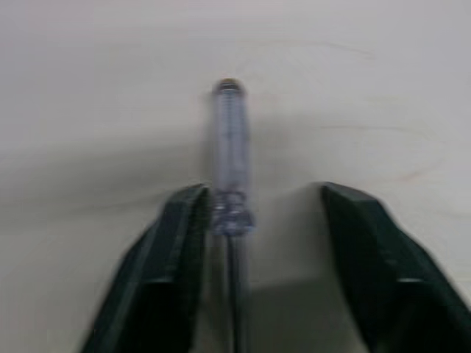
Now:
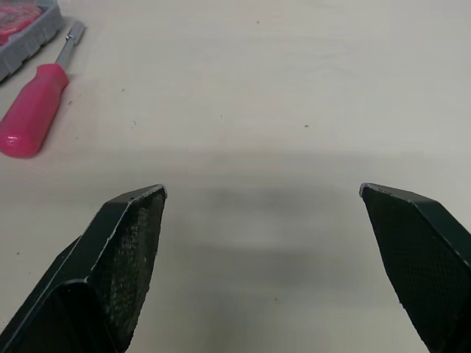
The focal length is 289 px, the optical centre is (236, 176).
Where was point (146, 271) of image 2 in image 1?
on the gripper
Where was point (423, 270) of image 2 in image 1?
on the gripper
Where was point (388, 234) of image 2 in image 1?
on the gripper
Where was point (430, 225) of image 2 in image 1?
on the gripper
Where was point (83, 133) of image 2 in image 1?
out of view
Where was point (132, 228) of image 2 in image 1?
on the gripper
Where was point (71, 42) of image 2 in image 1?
out of view
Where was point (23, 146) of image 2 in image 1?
out of view
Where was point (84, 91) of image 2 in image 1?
out of view
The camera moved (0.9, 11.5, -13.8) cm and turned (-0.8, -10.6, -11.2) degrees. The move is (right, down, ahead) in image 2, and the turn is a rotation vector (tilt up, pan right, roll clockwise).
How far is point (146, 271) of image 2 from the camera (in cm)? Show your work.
In image 1: it moves with the camera, so can't triangulate
Estimated depth ≈ 7.9 cm
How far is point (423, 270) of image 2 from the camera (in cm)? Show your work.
In image 1: it moves with the camera, so can't triangulate
Estimated depth ≈ 6.8 cm
